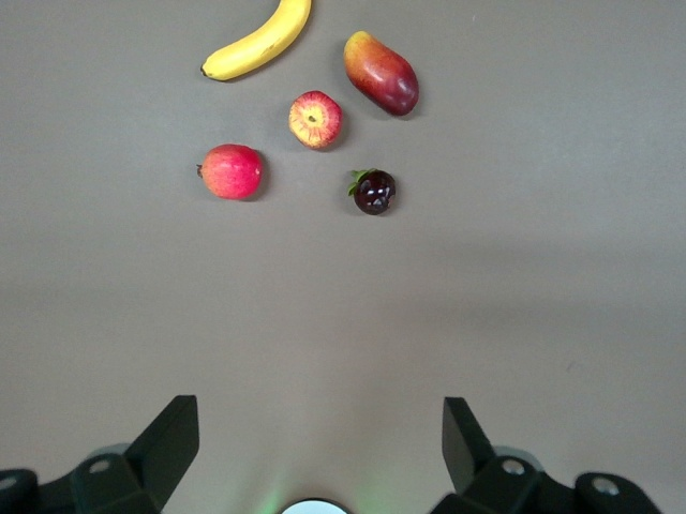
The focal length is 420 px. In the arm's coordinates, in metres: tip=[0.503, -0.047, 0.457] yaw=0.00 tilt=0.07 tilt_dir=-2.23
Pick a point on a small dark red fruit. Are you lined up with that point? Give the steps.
Small dark red fruit: pixel (372, 190)
Where the gripper would land: (353, 257)
Offset right in the image ≈ 0.027 m
Offset up in the image ≈ 0.099 m
Image right, in the arm's axes = (cos(yaw), sin(yaw)) = (cos(0.00), sin(0.00)) = (1.000, 0.000)
Image up, in the arm's axes = (-sin(yaw), cos(yaw)) = (0.000, 1.000)
Move = offset right × image right + offset up × image up = 0.027 × (1.000, 0.000) + 0.099 × (0.000, 1.000) = (0.027, 0.099) m
New position = tip + move = (0.503, -0.047) + (0.027, 0.099) = (0.530, 0.052) m
Length of the move = √(0.027² + 0.099²) = 0.103 m
Lined up (within 0.02 m)? 0.103 ≥ 0.02, so no
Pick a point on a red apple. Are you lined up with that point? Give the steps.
Red apple: pixel (315, 117)
Where the gripper would land: (353, 257)
Offset right in the image ≈ -0.044 m
Offset up in the image ≈ 0.191 m
Image right, in the arm's axes = (cos(yaw), sin(yaw)) = (cos(0.00), sin(0.00)) = (1.000, 0.000)
Image up, in the arm's axes = (-sin(yaw), cos(yaw)) = (0.000, 1.000)
Move = offset right × image right + offset up × image up = -0.044 × (1.000, 0.000) + 0.191 × (0.000, 1.000) = (-0.044, 0.191) m
New position = tip + move = (0.503, -0.047) + (-0.044, 0.191) = (0.459, 0.144) m
Length of the move = √((-0.044)² + 0.191²) = 0.196 m
Lined up (within 0.02 m)? 0.196 ≥ 0.02, so no
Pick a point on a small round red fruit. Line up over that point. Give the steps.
Small round red fruit: pixel (229, 170)
Where the gripper would land: (353, 257)
Offset right in the image ≈ -0.158 m
Offset up in the image ≈ 0.127 m
Image right, in the arm's axes = (cos(yaw), sin(yaw)) = (cos(0.00), sin(0.00)) = (1.000, 0.000)
Image up, in the arm's axes = (-sin(yaw), cos(yaw)) = (0.000, 1.000)
Move = offset right × image right + offset up × image up = -0.158 × (1.000, 0.000) + 0.127 × (0.000, 1.000) = (-0.158, 0.127) m
New position = tip + move = (0.503, -0.047) + (-0.158, 0.127) = (0.345, 0.080) m
Length of the move = √((-0.158)² + 0.127²) = 0.203 m
Lined up to begin with (within 0.02 m)? 0.203 ≥ 0.02, so no
